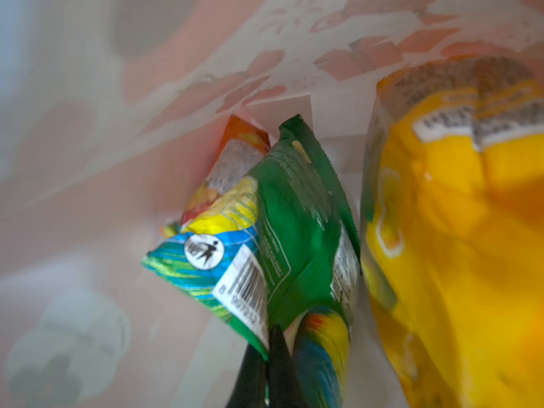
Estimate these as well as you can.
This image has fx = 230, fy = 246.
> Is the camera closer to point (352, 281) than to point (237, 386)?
No.
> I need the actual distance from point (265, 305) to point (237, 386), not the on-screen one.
I get 0.023 m.
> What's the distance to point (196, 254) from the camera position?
Estimated at 0.071 m.
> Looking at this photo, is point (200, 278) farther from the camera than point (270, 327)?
No.
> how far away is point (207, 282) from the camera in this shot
The camera is 0.069 m from point (207, 282).
